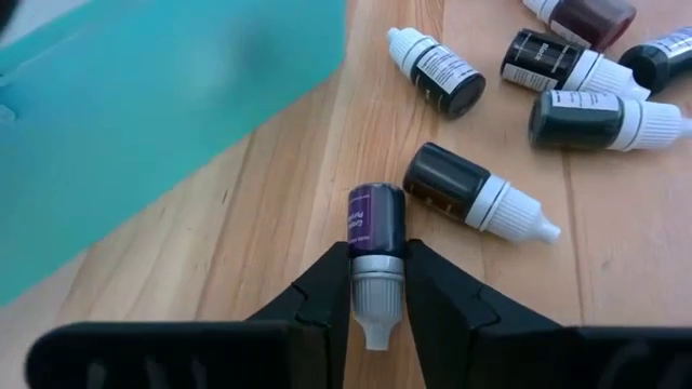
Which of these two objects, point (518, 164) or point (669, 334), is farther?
point (518, 164)

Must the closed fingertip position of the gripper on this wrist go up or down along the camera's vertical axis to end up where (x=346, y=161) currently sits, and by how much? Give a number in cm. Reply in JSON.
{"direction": "up", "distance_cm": 3.3}

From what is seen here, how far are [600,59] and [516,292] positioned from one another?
0.087m

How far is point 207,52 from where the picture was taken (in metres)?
0.109

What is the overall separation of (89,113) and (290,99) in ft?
0.245

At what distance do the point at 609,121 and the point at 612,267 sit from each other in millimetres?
46

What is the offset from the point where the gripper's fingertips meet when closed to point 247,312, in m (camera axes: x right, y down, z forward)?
(-0.044, 0.019, 0.007)

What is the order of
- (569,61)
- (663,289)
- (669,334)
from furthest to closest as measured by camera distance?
1. (569,61)
2. (663,289)
3. (669,334)

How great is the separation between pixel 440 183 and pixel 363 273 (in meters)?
0.037

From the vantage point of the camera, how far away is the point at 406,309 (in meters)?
0.109

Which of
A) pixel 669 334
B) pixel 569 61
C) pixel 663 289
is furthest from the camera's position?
pixel 569 61

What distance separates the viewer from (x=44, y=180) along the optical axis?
0.105m

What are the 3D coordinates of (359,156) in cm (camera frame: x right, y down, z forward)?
(0.4, -1.6, 13.7)

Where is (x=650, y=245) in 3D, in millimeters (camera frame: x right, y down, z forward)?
(93, 15, 107)

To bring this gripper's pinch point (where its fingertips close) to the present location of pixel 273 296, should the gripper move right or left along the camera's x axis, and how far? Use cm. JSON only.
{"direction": "left", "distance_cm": 3.5}

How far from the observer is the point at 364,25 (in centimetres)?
17.0

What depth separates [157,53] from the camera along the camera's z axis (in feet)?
0.328

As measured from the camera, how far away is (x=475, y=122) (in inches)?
5.35

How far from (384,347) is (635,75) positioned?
12.8 centimetres

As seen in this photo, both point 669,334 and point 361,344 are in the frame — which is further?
point 361,344

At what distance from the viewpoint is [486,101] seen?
0.140m

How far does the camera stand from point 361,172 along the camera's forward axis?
134 mm

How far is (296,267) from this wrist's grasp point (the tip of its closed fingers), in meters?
0.031

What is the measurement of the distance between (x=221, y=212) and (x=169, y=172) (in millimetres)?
26

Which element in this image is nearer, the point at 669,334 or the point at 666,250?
the point at 669,334

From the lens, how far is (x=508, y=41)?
152 millimetres

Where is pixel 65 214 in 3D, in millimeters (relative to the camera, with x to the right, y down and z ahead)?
(-96, 6, 118)
